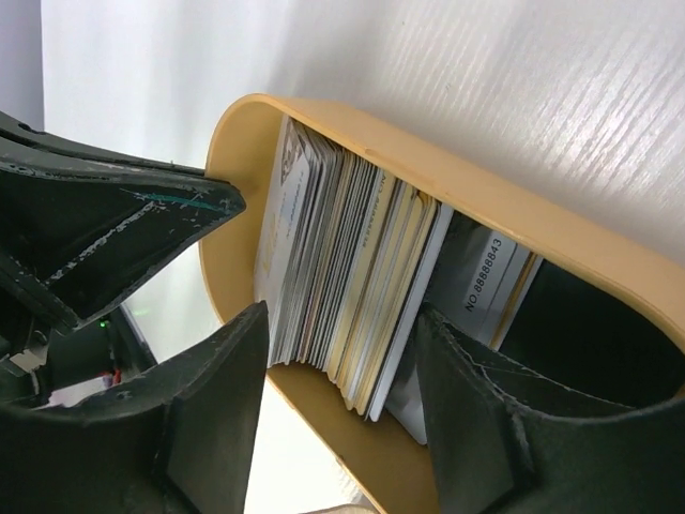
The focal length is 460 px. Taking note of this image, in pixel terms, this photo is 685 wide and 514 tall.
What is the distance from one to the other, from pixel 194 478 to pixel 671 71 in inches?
5.26

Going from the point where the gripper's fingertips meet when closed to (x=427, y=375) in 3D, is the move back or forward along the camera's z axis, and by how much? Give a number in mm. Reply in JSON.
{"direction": "back", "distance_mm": 25}

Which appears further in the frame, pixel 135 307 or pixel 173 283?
pixel 135 307

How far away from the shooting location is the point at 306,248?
152mm

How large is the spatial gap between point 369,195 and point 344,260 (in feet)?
0.077

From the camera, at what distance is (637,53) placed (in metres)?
0.112

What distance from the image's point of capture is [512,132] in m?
0.138

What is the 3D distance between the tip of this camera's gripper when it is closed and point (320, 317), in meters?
0.012

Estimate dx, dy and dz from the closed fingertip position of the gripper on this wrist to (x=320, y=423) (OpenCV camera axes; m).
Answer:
(-0.007, 0.042, 0.015)

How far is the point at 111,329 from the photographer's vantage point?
1.431 feet

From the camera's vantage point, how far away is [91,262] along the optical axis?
0.177m

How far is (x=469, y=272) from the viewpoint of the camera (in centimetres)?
13.8

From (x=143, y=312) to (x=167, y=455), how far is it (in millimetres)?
370

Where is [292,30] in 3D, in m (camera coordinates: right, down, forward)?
(-0.022, -0.099, 0.202)

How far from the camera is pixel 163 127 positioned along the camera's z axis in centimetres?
31.3

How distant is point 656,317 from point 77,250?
0.592 ft

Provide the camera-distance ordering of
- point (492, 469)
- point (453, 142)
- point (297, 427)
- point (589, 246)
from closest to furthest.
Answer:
point (492, 469) → point (589, 246) → point (453, 142) → point (297, 427)

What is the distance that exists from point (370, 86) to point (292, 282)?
0.080 meters

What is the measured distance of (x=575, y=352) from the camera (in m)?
0.116

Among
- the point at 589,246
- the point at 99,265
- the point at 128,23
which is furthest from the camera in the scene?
the point at 128,23

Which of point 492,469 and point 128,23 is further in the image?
point 128,23

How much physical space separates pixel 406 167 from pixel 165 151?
25.3 centimetres

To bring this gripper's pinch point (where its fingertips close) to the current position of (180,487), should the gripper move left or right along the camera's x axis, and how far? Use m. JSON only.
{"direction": "left", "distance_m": 0.024}

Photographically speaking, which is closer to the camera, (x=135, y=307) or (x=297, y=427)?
(x=297, y=427)

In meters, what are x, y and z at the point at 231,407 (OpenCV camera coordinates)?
(-0.024, 0.033, 0.101)

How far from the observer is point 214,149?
0.601 ft

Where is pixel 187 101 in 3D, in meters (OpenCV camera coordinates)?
(-0.094, -0.095, 0.281)
